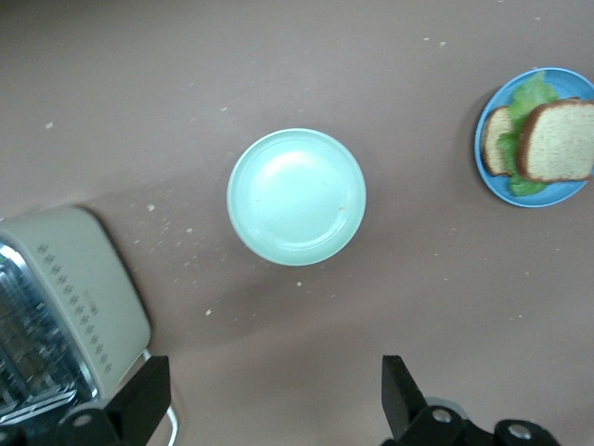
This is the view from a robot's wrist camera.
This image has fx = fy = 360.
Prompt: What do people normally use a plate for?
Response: A plate is normally used for serving and eating food.

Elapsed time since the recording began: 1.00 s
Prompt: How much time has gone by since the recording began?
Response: 1.00 s

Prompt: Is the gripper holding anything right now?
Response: No, nothing

Prompt: Okay, the blue plate @ (x=530, y=197) versus the sandwich @ (x=547, y=139): which one's closer to the camera?
Response: sandwich

Prompt: Checking: how far is the spot at (x=83, y=86) from my camera right now (cm)? Just the number.
Response: 49.8

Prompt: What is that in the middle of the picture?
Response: It is an empty, round, pale turquoise plate.

Prompt: How far away does the spot at (x=67, y=72) sit from the point where this was shot (cm)? Just the number.
Response: 49.4

Prompt: how far apart the blue plate @ (x=530, y=197) and the sandwich @ (x=547, y=139)
Use cm. Just the number.
Response: 10.6

